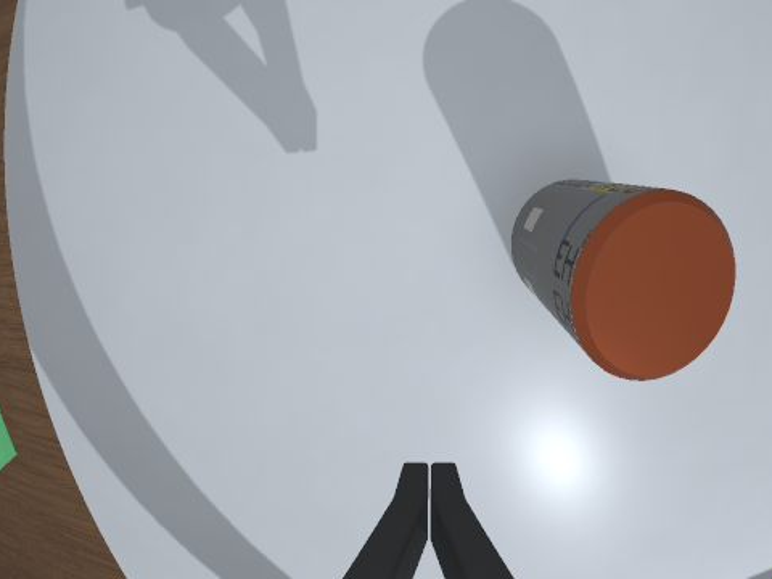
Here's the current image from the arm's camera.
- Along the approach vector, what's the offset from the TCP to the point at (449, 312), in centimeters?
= 13
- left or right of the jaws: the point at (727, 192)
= right
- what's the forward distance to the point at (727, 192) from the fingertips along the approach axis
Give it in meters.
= 0.14
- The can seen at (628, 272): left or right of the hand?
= right
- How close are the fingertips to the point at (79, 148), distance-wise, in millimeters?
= 300
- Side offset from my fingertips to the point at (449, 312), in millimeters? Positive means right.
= 11
